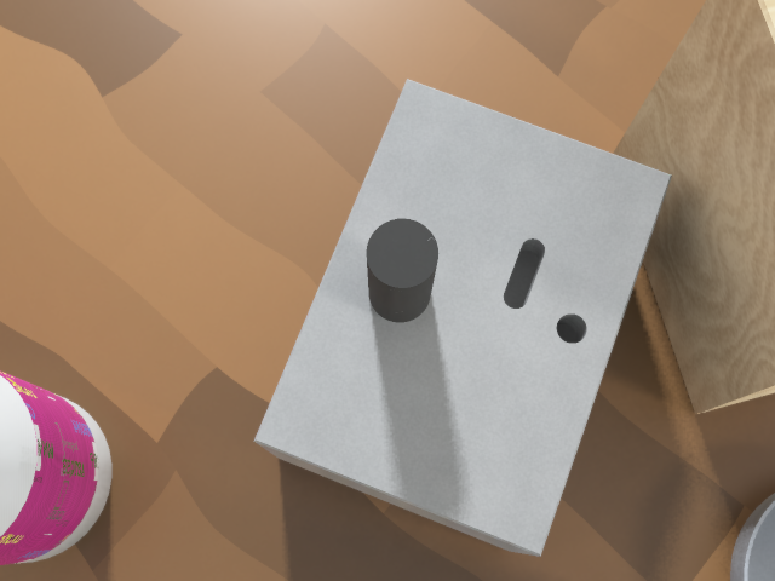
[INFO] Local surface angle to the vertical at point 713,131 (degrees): 0
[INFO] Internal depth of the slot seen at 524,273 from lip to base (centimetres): 1.1
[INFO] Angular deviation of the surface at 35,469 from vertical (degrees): 1
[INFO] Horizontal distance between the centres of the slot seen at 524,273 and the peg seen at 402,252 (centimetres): 3.3
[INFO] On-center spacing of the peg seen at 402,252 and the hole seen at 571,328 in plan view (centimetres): 4.5
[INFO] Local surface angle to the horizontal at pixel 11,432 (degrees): 61
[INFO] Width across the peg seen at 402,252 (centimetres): 1.6
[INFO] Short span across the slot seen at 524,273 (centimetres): 0.6
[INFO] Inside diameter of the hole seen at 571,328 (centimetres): 0.8
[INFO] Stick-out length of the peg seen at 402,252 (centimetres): 3.7
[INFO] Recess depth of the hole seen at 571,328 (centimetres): 1.3
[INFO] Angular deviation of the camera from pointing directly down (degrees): 14
